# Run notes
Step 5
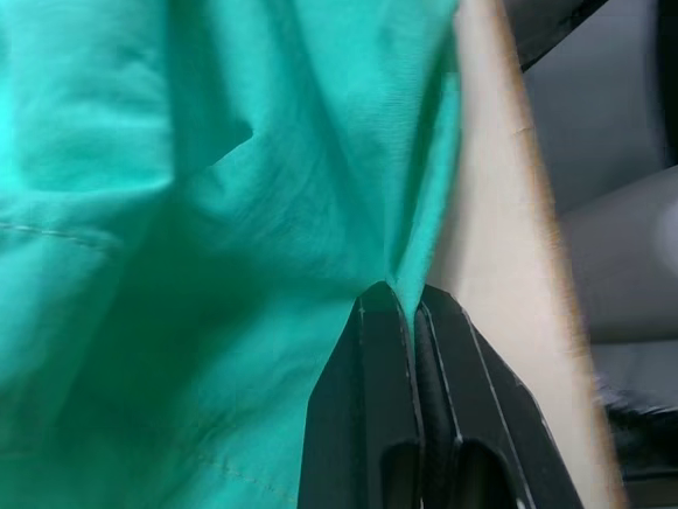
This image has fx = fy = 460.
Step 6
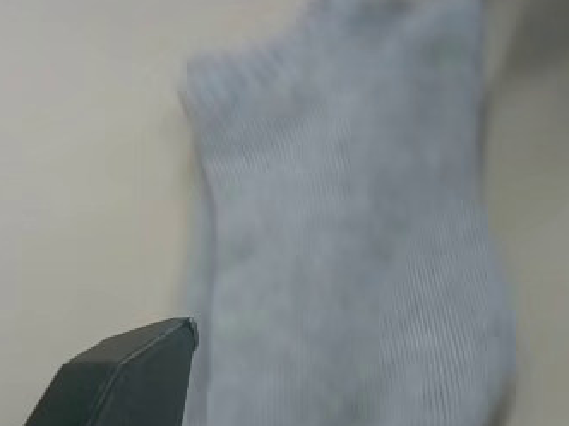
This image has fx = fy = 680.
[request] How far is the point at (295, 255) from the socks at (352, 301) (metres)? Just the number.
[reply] 0.017
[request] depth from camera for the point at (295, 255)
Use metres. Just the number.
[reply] 0.155
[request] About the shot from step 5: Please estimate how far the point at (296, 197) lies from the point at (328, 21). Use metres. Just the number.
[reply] 0.039
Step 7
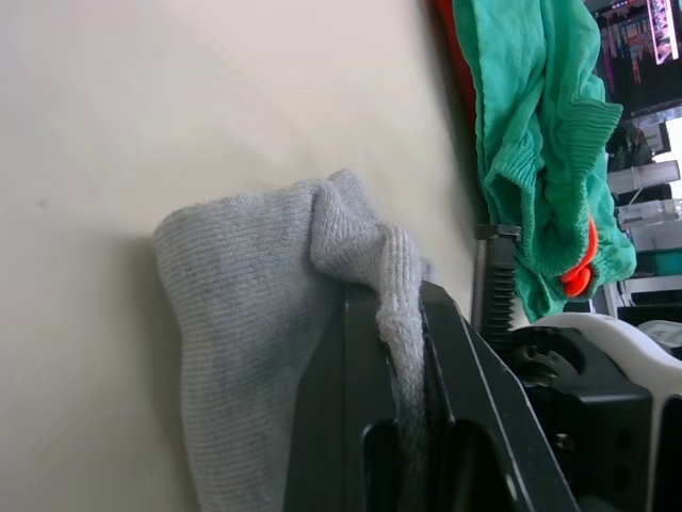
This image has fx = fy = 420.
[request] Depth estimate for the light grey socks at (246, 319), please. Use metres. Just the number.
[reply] 0.079
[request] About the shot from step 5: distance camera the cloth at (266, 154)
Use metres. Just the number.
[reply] 0.089
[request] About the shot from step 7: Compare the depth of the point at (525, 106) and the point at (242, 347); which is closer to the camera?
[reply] point at (242, 347)
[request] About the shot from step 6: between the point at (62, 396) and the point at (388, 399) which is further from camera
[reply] point at (388, 399)
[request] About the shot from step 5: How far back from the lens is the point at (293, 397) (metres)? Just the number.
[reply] 0.090
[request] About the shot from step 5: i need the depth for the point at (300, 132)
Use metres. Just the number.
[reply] 0.095
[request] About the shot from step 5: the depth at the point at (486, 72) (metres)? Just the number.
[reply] 0.109
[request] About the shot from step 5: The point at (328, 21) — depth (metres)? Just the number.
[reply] 0.098
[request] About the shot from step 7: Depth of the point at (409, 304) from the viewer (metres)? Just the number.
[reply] 0.070
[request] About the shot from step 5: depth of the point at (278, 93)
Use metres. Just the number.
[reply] 0.094
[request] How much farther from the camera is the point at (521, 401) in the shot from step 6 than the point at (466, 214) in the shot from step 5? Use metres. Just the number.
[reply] 0.030
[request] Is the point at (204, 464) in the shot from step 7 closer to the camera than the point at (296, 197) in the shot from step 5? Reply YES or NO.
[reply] YES
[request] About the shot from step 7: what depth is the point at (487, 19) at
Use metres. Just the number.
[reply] 0.257
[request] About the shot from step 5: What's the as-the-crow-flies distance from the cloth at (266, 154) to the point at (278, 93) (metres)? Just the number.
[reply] 0.014
